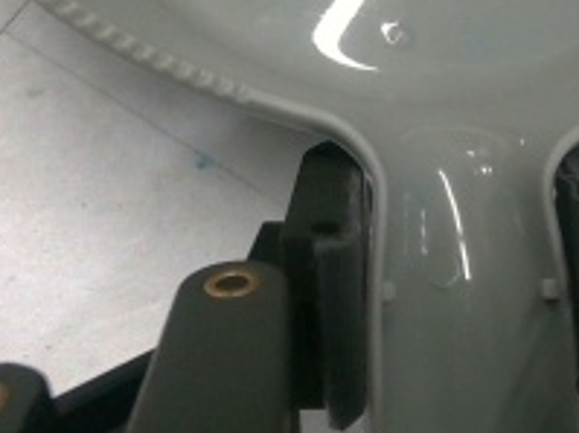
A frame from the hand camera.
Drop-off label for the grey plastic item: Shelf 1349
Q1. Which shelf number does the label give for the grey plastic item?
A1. The label gives shelf 1349.

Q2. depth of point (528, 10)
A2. ~123 mm

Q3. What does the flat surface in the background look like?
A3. It is a pale, whitish surface with thin dark lines across it.

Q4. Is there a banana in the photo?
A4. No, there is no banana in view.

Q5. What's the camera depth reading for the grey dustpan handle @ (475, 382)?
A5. ~83 mm

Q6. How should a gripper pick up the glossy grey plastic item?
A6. Close firmly around its narrower neck, since the shiny plastic could be slippery.

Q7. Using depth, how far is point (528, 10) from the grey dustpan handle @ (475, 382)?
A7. ~80 mm

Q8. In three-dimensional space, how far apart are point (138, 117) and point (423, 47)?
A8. ~55 mm

